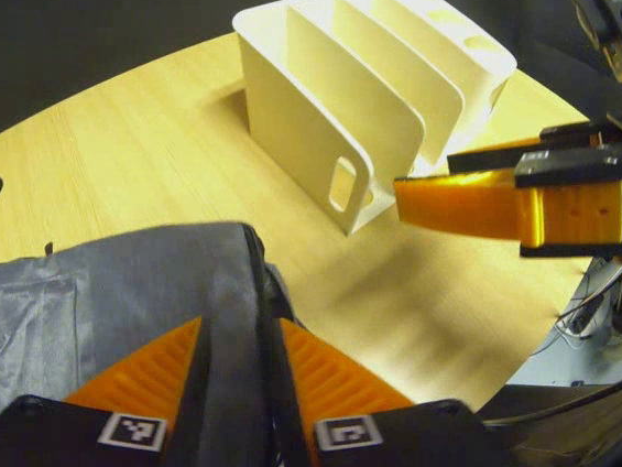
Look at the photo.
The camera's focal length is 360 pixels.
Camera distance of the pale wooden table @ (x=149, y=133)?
452 millimeters

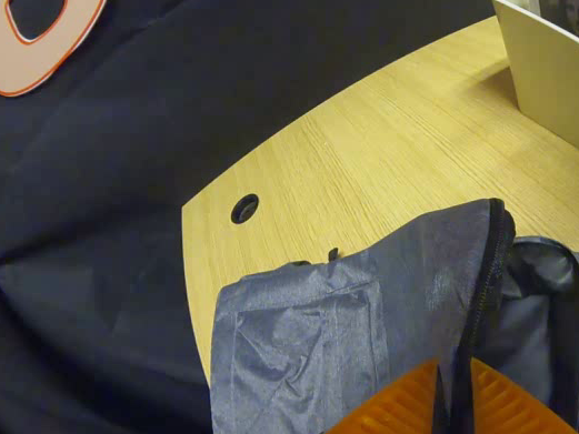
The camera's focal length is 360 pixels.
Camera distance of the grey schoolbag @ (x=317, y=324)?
326 millimeters

